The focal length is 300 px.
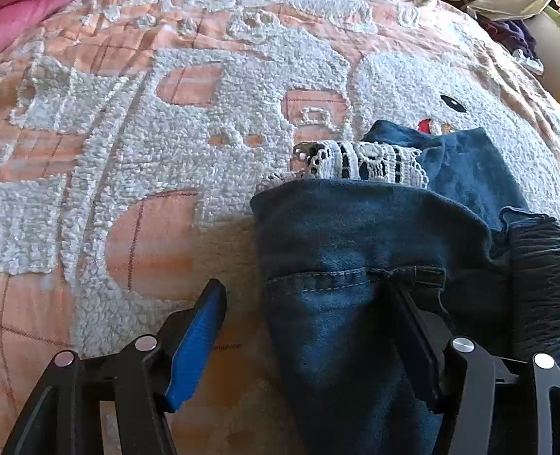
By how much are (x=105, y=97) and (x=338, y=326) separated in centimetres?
21.1

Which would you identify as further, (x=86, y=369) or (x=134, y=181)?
(x=134, y=181)

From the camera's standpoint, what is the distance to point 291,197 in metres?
0.109

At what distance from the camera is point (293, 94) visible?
7.85 inches

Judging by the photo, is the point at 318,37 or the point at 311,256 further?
the point at 318,37

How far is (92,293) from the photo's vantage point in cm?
11.6

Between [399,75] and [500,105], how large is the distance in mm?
159

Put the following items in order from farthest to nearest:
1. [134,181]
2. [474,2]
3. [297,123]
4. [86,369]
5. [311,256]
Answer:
[474,2], [297,123], [134,181], [311,256], [86,369]

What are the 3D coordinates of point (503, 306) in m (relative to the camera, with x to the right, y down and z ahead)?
(0.089, 0.033, 0.093)

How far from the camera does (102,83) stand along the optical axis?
0.183 metres

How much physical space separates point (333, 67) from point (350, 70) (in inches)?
0.64

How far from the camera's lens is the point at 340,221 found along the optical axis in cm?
10.4

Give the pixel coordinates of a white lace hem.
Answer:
[362,162]

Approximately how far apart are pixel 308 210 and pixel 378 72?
0.205m

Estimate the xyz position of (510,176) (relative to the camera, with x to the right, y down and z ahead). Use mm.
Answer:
(164, -35, 166)

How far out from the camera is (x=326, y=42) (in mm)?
253

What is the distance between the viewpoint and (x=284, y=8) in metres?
0.280

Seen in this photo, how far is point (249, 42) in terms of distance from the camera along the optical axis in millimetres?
230
